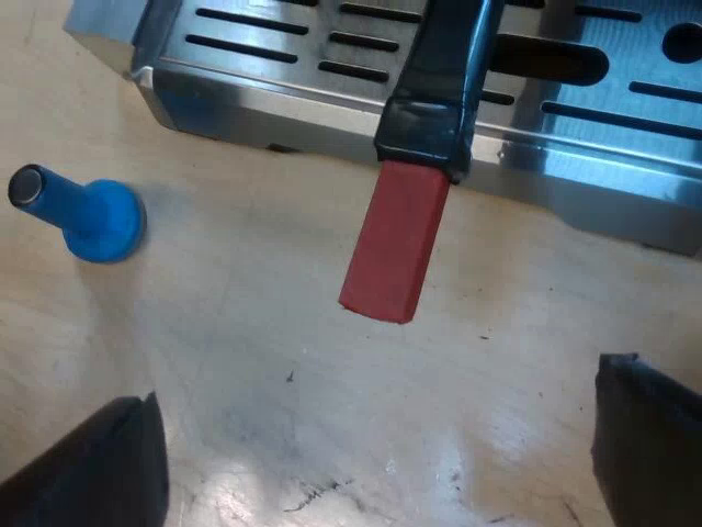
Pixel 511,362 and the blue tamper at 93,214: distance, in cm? 24.2
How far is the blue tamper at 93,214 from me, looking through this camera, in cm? 38.0
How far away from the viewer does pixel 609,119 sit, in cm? 28.7
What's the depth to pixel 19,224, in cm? 43.2
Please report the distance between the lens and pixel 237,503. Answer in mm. 351
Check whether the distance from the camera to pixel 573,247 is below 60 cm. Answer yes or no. yes
